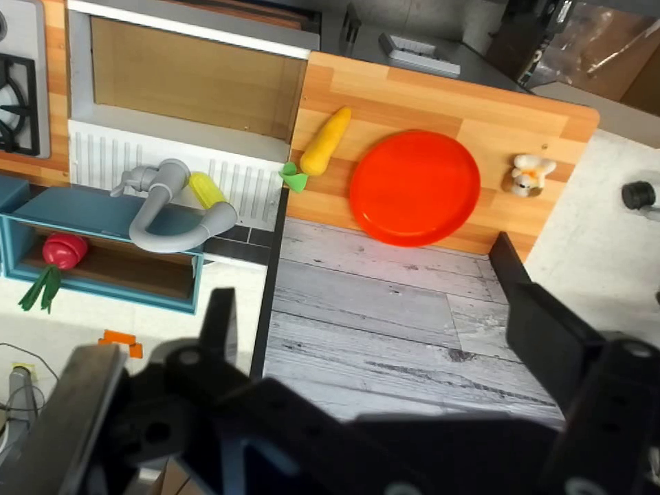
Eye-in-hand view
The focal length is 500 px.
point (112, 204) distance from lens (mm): 721
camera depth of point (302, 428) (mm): 82
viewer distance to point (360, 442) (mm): 77
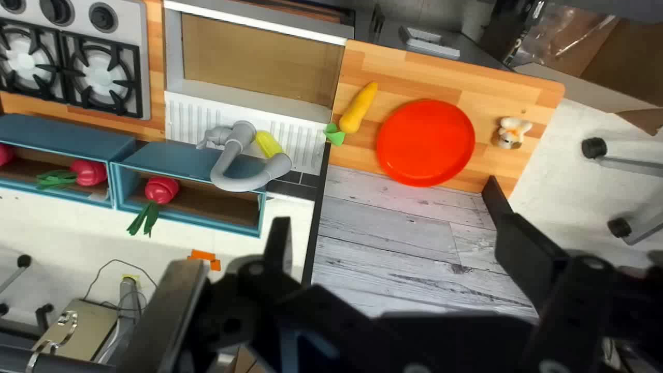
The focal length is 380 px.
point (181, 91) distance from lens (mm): 746
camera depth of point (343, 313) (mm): 86
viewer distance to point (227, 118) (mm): 756
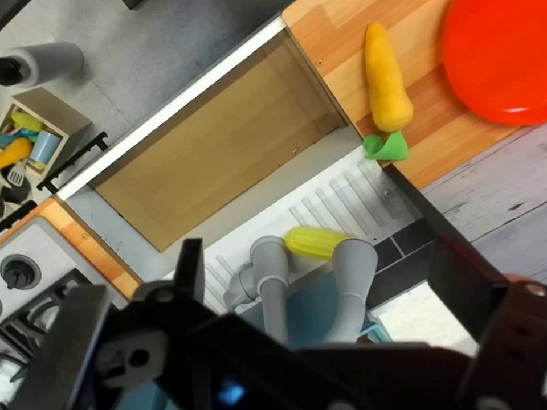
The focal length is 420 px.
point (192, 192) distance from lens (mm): 581
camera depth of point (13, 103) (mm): 849
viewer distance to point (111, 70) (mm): 972
